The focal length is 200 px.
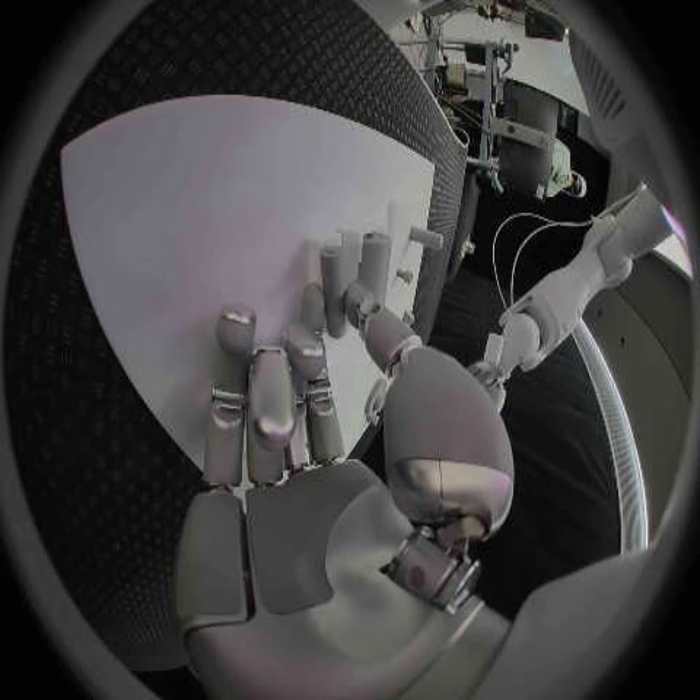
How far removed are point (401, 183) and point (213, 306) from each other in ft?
0.68

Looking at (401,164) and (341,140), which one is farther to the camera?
(401,164)

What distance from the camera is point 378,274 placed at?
0.14 m

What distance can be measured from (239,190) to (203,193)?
18 mm

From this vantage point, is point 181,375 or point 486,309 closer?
point 181,375

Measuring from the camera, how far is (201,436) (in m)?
0.10

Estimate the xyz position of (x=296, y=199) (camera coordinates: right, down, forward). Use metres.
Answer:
(-0.028, -0.069, 0.099)

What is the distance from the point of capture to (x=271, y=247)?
9.8cm

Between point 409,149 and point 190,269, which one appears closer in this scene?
point 190,269

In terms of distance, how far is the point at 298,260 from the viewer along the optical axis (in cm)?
11.6

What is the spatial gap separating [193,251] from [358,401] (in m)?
0.26

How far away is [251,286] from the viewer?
9.6 cm

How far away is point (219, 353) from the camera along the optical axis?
93 mm

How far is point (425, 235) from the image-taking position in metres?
0.22

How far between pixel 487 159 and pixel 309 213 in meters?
1.28

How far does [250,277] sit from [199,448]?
0.290 feet

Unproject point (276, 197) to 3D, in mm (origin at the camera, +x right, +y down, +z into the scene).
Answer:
(-36, -64, 89)

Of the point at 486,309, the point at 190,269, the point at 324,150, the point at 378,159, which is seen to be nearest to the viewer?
the point at 190,269

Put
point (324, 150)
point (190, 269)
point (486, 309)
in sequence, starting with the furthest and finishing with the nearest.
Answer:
point (486, 309)
point (324, 150)
point (190, 269)

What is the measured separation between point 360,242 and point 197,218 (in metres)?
0.11

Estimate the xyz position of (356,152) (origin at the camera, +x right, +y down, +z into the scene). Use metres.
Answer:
(0.009, -0.118, 0.118)

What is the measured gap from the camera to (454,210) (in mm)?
478

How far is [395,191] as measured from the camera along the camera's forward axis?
0.586ft
